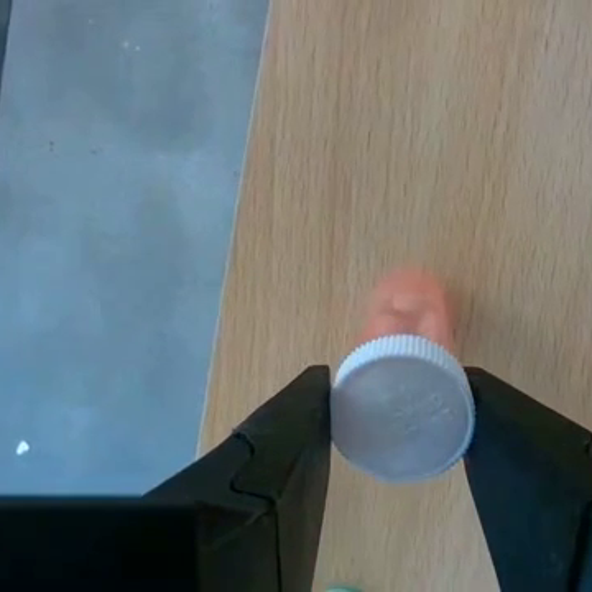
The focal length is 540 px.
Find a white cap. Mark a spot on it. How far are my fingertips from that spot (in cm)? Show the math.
Where the fingertips would meet: pixel (405, 393), depth ≈ 11.0 cm
White cap: pixel (402, 393), depth ≈ 9.1 cm
Ahead = object depth - fingertip depth = 9.1 - 11.0 = -1.9 cm
Right of the fingertips ≈ -0.2 cm
Down from the fingertips ≈ -0.3 cm
Straight-line distance = √(ahead² + right² + down²) = √((-1.9)² + (-0.2)² + (-0.3)²) = 1.9 cm
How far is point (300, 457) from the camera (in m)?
0.067
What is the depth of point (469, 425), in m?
0.092
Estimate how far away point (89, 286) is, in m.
1.122
